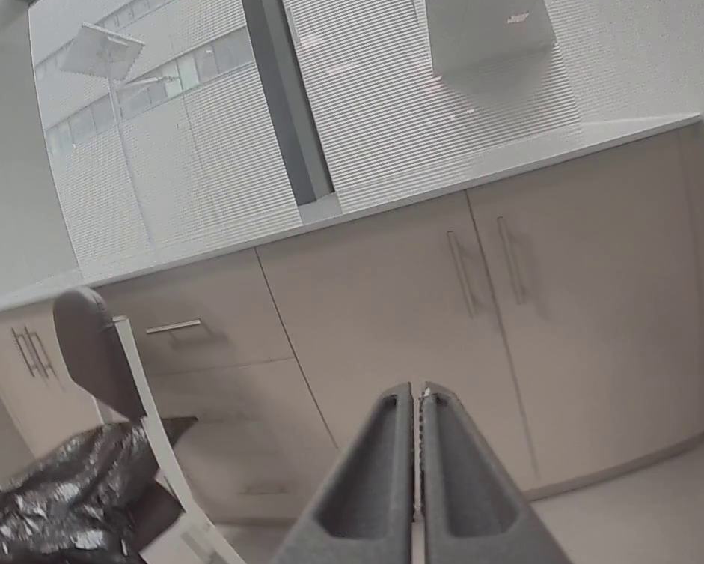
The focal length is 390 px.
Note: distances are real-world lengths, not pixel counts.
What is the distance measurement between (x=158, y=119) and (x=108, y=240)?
530 mm

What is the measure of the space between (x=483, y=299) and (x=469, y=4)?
2.823ft

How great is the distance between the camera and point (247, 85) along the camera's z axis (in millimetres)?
1049

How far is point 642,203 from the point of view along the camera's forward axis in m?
0.510

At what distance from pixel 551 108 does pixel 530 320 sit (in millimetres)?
685

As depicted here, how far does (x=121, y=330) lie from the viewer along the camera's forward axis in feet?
1.886

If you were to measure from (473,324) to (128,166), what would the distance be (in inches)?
50.56

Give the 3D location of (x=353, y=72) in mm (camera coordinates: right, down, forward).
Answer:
(-7, -600, 1017)

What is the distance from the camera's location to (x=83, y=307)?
563 mm

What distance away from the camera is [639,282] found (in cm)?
55.8

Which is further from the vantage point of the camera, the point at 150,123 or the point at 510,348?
the point at 150,123

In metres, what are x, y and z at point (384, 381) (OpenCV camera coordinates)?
(0.059, 0.186, 0.731)

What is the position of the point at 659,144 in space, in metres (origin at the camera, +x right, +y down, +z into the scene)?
(0.487, -0.195, 0.470)

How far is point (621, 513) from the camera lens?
698mm

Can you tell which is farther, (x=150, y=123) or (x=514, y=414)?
(x=150, y=123)

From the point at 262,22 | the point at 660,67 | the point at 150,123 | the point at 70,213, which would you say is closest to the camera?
the point at 660,67

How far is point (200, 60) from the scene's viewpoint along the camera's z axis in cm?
106.1

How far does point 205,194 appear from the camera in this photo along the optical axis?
3.997 feet

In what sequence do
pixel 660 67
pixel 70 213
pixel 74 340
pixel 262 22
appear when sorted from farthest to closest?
pixel 70 213 → pixel 262 22 → pixel 74 340 → pixel 660 67

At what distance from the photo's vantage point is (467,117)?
3.254 ft

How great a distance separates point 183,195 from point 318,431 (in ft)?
2.881

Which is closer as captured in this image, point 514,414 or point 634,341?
point 634,341

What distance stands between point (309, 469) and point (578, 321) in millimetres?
634
